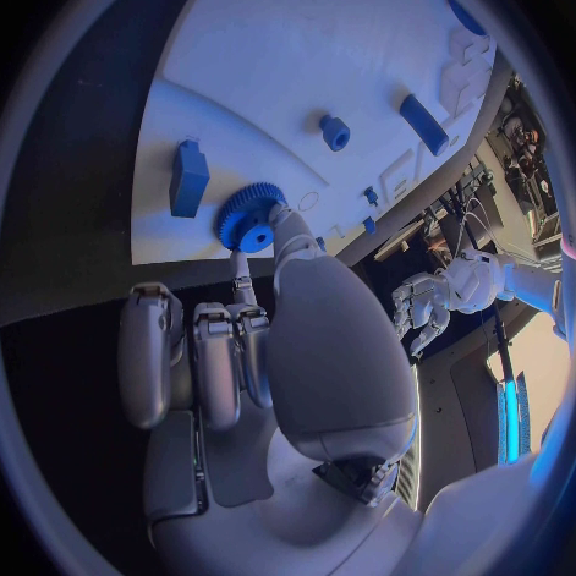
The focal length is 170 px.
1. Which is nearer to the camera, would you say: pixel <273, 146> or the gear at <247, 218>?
Pixel <273, 146>.
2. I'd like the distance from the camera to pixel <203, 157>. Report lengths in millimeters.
61 millimeters.
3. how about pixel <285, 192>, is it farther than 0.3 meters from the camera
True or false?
False.
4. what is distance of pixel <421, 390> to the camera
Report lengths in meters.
1.505 meters.
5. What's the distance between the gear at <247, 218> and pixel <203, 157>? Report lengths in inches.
2.1 inches.
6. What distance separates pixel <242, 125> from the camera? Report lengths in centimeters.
6.8 centimeters.
